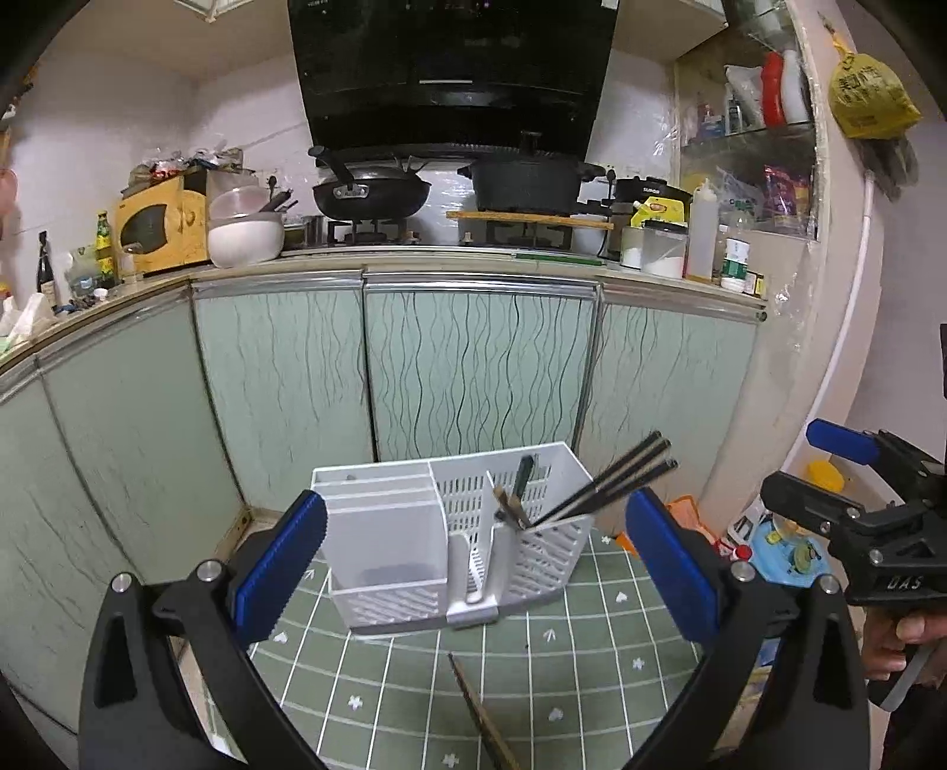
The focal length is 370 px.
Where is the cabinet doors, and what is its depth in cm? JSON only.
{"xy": [474, 368], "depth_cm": 80.9}
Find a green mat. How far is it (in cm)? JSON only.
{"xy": [533, 682], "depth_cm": 31.9}
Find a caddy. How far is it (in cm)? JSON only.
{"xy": [450, 545], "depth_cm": 30.5}
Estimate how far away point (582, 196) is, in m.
1.123
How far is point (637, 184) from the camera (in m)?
0.898
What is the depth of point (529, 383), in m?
0.824
